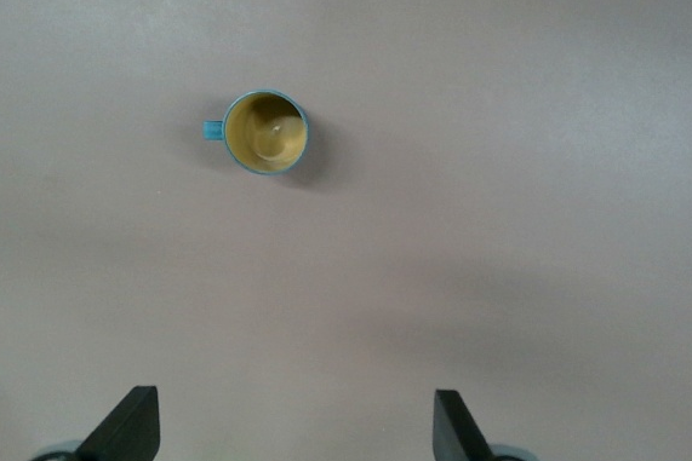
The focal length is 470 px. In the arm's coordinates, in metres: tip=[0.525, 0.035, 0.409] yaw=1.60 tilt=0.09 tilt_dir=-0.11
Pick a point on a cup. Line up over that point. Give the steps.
Cup: at (262, 130)
Going straight down, the gripper lands at: (323, 208)
Gap right in the picture ≈ -0.068 m
Gap up in the picture ≈ 0.094 m
Picture right, in the arm's axes = (cos(yaw), sin(yaw)) = (cos(1.60), sin(1.60)) = (-0.029, 1.000)
Picture up, in the arm's axes = (-sin(yaw), cos(yaw)) = (-1.000, -0.029)
Move = gap right × picture right + gap up × picture up = -0.068 × (-0.029, 1.000) + 0.094 × (-1.000, -0.029) = (-0.092, -0.071) m
Goal = tip + move = (0.525, 0.035) + (-0.092, -0.071) = (0.433, -0.036) m
Distance to move = √((-0.092)² + (-0.071)²) = 0.116 m
Lined up already (within 0.02 m)? 0.116 ≥ 0.02, so no
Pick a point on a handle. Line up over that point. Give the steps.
Handle: at (211, 131)
Going straight down, the gripper lands at: (323, 208)
Gap right in the picture ≈ -0.116 m
Gap up in the picture ≈ 0.093 m
Picture right, in the arm's axes = (cos(yaw), sin(yaw)) = (cos(1.60), sin(1.60)) = (-0.029, 1.000)
Picture up, in the arm's axes = (-sin(yaw), cos(yaw)) = (-1.000, -0.029)
Move = gap right × picture right + gap up × picture up = -0.116 × (-0.029, 1.000) + 0.093 × (-1.000, -0.029) = (-0.090, -0.119) m
Goal = tip + move = (0.525, 0.035) + (-0.090, -0.119) = (0.435, -0.084) m
Distance to move = √((-0.090)² + (-0.119)²) = 0.149 m
Lined up already (within 0.02 m)? 0.149 ≥ 0.02, so no
